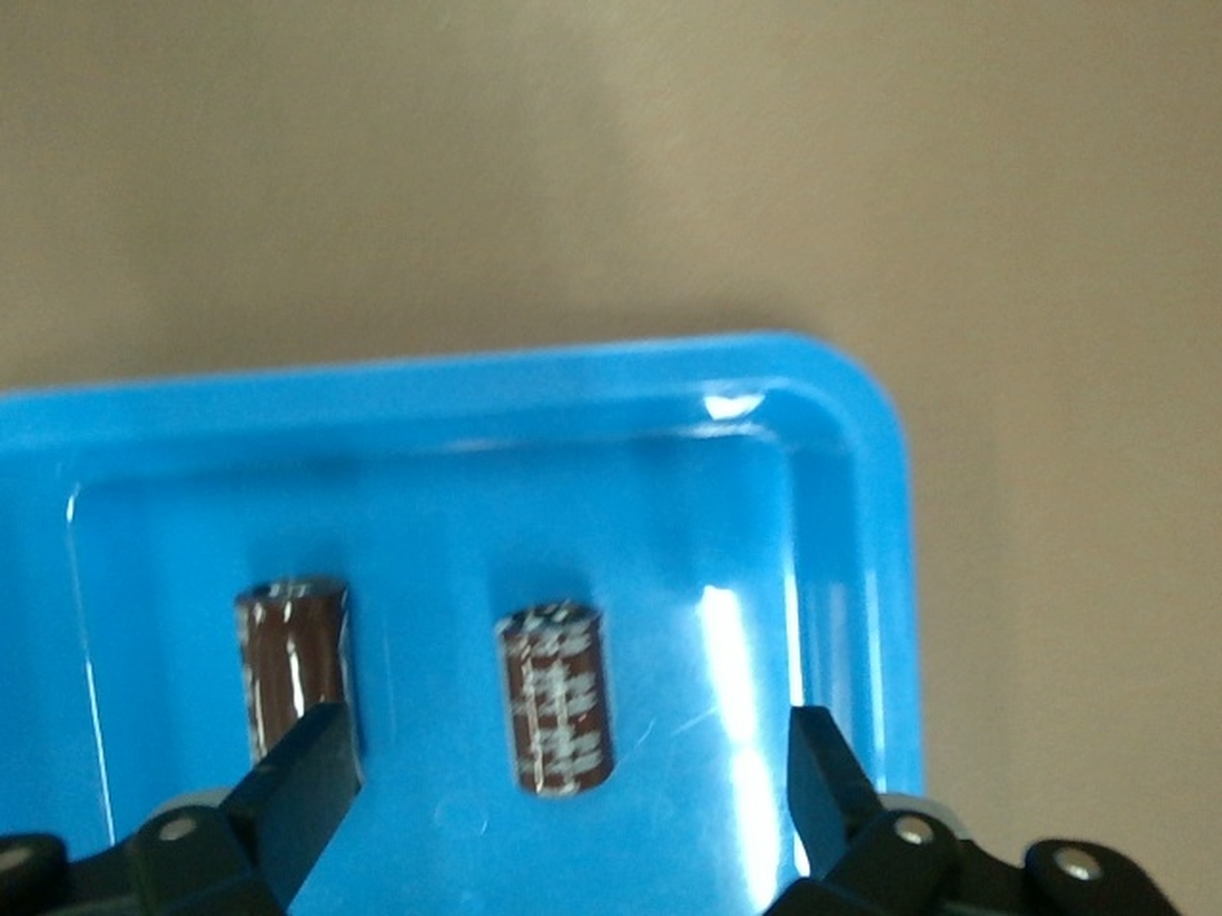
Measured side to side, is the brown capacitor larger than 0.041 meters? (Y/N)
N.
How long is the brown capacitor, measured along its longest visible side?
0.053 meters.
Tell me how far into the scene the brown capacitor sits, measured from the camera.
0.200 meters.
